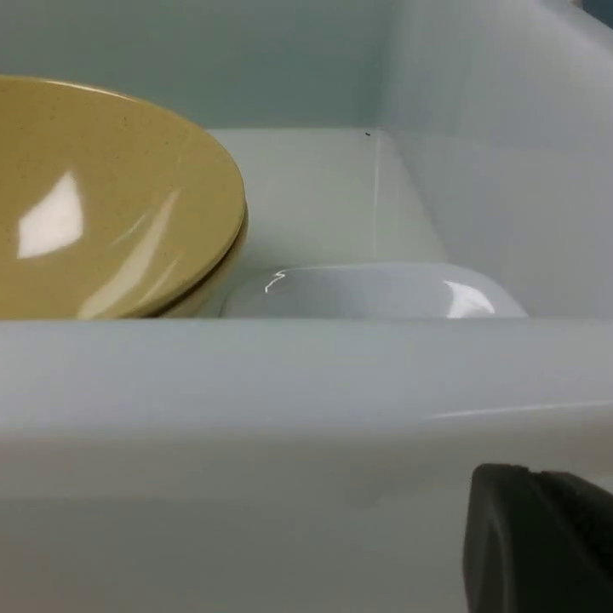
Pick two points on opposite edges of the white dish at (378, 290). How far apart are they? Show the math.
Actual size ≈ 11.2 cm
Edge pixels: (234, 291), (506, 291)
Apparent size = 506 − 234 = 272 px
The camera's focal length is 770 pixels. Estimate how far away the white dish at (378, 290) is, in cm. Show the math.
Depth = focal length × actual size ÷ apparent size = 770 × 11.2 ÷ 272 = 31.7 cm
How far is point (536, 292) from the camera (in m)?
0.33
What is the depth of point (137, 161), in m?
0.37
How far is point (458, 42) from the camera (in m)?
0.44
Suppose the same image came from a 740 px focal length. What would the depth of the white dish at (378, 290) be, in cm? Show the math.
Depth = focal length × actual size ÷ apparent size = 740 × 11.2 ÷ 272 = 30.5 cm
